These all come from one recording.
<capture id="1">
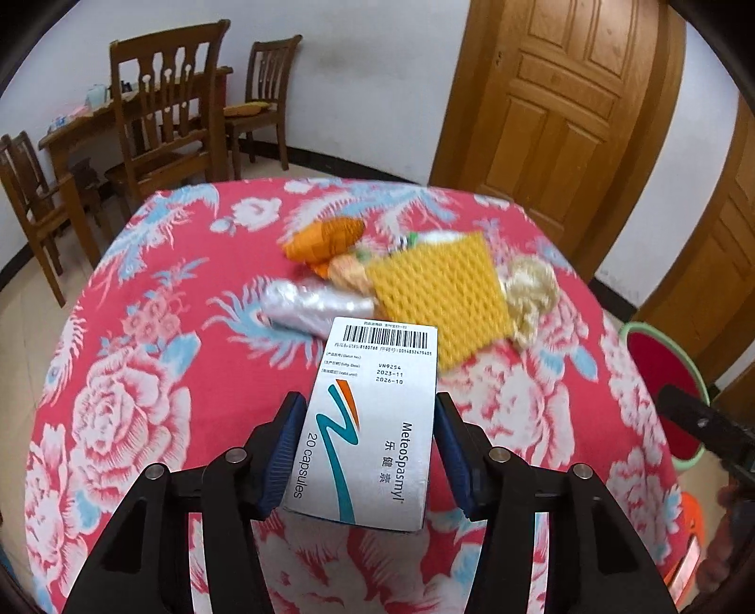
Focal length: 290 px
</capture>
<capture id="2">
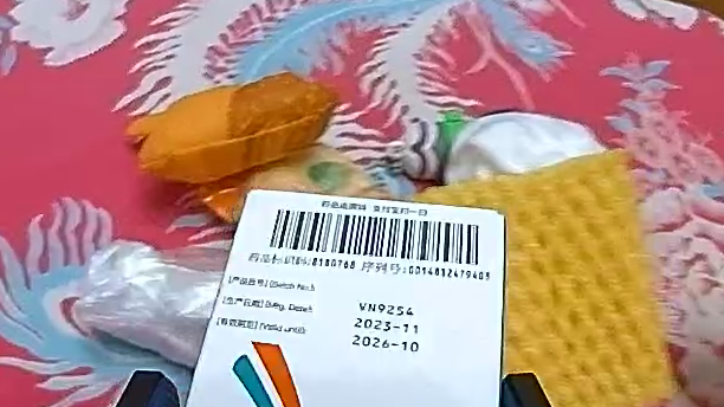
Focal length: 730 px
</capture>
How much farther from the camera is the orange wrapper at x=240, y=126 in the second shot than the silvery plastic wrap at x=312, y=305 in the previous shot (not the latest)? 3.5 cm
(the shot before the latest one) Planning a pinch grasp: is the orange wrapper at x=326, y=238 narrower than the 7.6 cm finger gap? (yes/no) yes
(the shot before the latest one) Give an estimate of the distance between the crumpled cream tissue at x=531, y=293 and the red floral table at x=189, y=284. 27.1 cm
